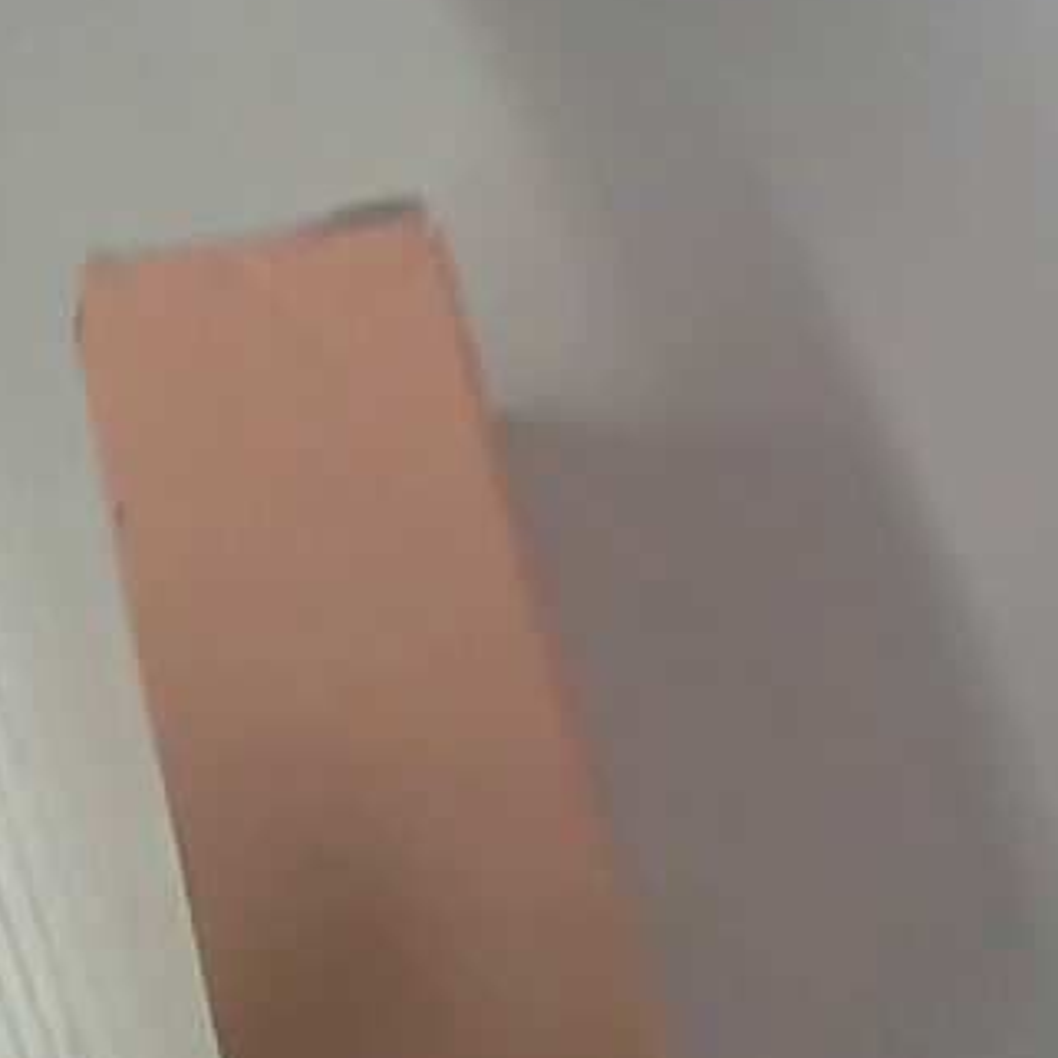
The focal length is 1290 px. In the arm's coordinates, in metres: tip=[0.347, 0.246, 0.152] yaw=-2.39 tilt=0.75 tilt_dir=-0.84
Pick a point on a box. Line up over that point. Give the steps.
Box: at (344, 753)
Where the gripper would land: (523, 889)
Offset right in the picture ≈ -0.017 m
Offset up in the picture ≈ 0.013 m
Picture right, in the arm's axes = (cos(yaw), sin(yaw)) = (cos(-2.39), sin(-2.39)) = (-0.731, -0.683)
Picture up, in the arm's axes = (-sin(yaw), cos(yaw)) = (0.683, -0.731)
Move = offset right × picture right + offset up × picture up = -0.017 × (-0.731, -0.683) + 0.013 × (0.683, -0.731) = (0.021, 0.002) m
Goal = tip + move = (0.347, 0.246) + (0.021, 0.002) = (0.368, 0.248) m
Length of the move = √(0.021² + 0.002²) = 0.021 m
Lined up before moving (within 0.02 m)? 0.021 ≥ 0.02, so no
